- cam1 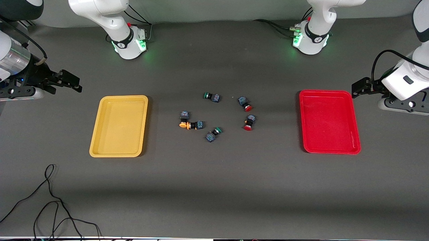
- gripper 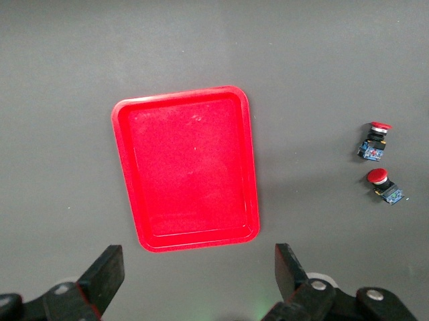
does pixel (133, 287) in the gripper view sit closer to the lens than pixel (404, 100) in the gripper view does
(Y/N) N
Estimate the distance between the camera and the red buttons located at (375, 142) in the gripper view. 519 mm
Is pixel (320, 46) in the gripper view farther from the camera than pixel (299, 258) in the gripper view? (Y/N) N
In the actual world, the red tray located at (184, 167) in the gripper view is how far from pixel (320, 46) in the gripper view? 361 mm
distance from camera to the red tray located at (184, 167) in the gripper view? 553 mm
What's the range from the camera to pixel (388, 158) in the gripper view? 554 mm
